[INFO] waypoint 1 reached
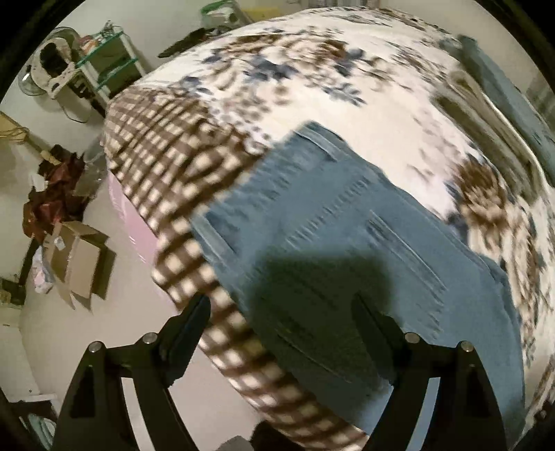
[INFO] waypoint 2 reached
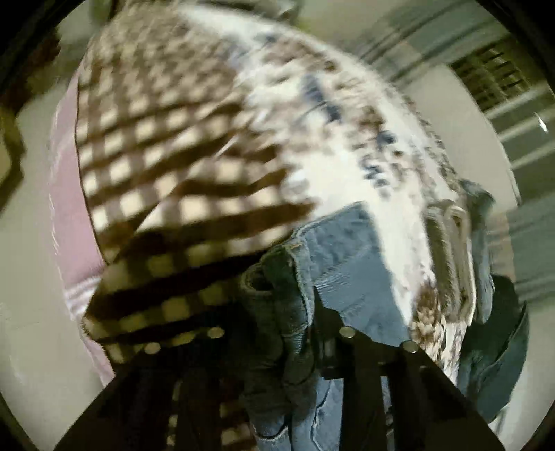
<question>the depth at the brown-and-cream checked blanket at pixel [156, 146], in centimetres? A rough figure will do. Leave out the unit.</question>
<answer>14</answer>
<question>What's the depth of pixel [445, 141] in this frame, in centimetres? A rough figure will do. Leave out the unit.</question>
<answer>125</answer>
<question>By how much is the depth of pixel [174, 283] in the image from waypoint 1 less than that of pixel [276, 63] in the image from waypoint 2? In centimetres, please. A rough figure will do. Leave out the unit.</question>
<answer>6</answer>
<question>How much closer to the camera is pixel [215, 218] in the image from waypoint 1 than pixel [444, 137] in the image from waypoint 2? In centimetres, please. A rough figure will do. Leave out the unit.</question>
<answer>105</answer>
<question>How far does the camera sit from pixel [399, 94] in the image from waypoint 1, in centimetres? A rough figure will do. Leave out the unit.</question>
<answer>26</answer>
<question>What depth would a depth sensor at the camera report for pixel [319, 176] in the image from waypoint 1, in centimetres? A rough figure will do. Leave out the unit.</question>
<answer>19</answer>
